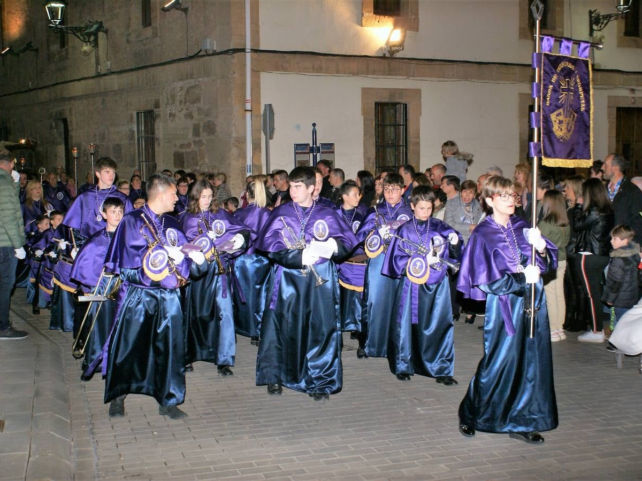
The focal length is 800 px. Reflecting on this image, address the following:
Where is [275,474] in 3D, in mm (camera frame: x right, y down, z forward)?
(-309, 1600, 5462)

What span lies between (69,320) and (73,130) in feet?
51.6

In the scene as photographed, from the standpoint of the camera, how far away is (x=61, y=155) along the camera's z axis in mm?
25834

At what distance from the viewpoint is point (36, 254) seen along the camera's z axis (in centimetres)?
1104

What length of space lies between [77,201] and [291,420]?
4.43m

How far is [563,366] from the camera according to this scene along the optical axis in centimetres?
843

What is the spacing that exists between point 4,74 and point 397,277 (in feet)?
86.3

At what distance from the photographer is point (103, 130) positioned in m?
22.9

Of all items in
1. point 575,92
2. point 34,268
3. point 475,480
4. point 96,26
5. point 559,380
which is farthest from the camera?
point 96,26

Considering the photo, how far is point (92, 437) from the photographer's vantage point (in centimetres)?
628

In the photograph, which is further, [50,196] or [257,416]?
[50,196]

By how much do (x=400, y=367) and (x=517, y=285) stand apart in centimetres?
223

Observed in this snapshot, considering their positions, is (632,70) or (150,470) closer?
(150,470)

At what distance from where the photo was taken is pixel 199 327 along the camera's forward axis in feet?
28.0

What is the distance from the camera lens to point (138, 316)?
257 inches

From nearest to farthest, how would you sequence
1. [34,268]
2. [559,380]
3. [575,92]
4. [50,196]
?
[575,92] < [559,380] < [34,268] < [50,196]

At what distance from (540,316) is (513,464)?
115cm

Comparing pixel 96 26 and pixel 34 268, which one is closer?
pixel 34 268

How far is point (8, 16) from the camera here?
2935cm

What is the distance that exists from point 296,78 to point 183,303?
10.4 m

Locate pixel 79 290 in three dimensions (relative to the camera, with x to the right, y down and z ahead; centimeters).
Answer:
(-256, 53, 846)

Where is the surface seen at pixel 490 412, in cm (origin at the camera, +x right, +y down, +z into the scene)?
(128, 131, 607)

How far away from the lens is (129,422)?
21.8 feet
